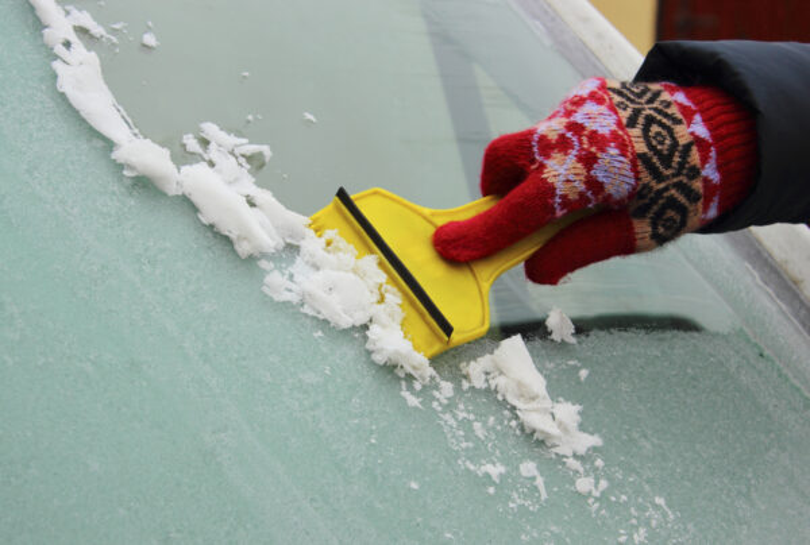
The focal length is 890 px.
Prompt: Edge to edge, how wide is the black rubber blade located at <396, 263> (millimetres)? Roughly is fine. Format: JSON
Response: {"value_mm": 6}

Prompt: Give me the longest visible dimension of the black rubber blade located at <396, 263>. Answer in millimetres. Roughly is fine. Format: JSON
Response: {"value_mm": 105}

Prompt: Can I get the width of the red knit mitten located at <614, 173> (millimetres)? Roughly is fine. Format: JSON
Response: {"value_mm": 101}

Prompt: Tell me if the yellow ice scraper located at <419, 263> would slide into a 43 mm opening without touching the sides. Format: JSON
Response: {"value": false}

